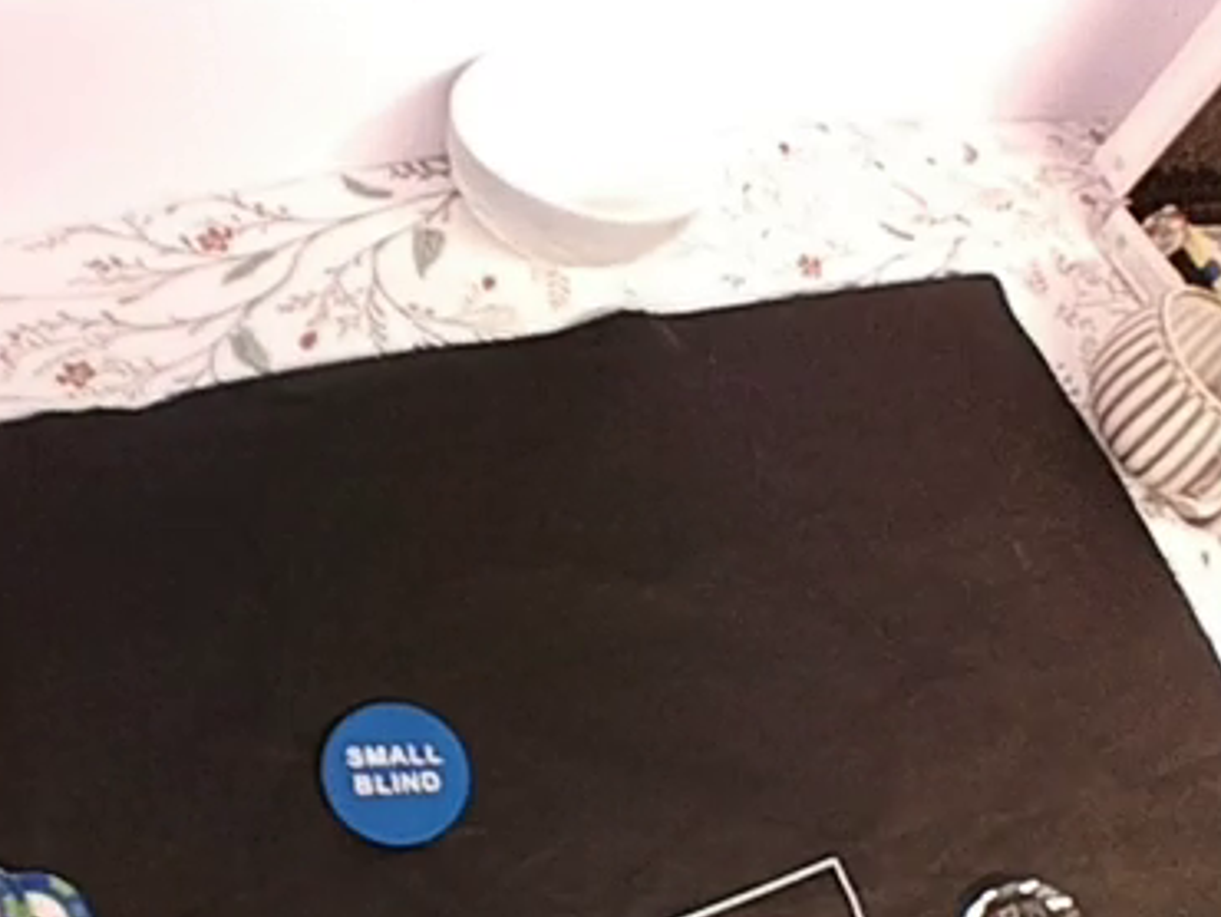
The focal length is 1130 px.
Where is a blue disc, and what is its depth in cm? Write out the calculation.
Position in the image: (394, 766)
Endpoints: (321, 775), (470, 775)
Size in pixels = 470 − 321 = 149 px
Physical size ≈ 4.9 cm
Distance = focal length × physical size / size in pixels = 1130 × 4.9 / 149 = 37.2 cm
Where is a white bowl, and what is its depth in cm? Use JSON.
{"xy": [579, 163], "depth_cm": 49.2}
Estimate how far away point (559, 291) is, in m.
0.485
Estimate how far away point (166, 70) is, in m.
0.412
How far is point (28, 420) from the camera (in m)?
0.405
